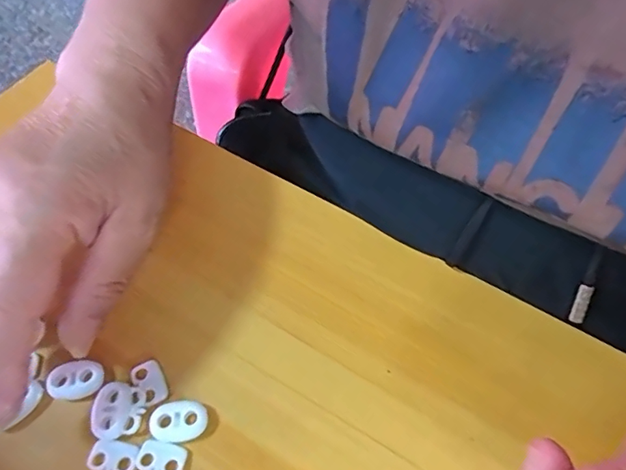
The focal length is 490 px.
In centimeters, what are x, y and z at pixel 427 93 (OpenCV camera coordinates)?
(4.5, -5.5, 19.2)

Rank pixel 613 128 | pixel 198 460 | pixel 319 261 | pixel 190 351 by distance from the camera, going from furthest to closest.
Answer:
pixel 319 261, pixel 190 351, pixel 198 460, pixel 613 128

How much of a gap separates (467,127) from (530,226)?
5.7cm

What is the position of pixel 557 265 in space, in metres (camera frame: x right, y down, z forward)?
(0.107, 0.014, 0.216)

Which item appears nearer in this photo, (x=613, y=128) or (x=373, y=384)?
(x=613, y=128)

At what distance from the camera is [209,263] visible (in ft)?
0.788

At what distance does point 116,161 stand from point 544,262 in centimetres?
18.3

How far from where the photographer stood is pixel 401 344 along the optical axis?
0.732 ft

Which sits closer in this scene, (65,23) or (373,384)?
(373,384)

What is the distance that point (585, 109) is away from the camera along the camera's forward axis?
0.567ft

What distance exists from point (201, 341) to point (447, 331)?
112 mm

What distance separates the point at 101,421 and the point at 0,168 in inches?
4.07

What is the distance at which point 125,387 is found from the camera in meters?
0.204

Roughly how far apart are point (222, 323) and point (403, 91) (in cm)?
12.8

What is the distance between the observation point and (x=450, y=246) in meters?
0.228

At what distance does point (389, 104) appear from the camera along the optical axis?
206 millimetres

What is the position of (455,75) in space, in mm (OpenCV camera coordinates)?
(53, -59, 183)

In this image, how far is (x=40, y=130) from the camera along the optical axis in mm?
187

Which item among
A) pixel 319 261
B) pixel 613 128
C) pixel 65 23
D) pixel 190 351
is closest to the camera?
pixel 613 128

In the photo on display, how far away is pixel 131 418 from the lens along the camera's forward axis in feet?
0.650

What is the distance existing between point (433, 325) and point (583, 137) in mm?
102

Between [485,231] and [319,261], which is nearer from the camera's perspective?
[485,231]

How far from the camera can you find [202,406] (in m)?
0.202
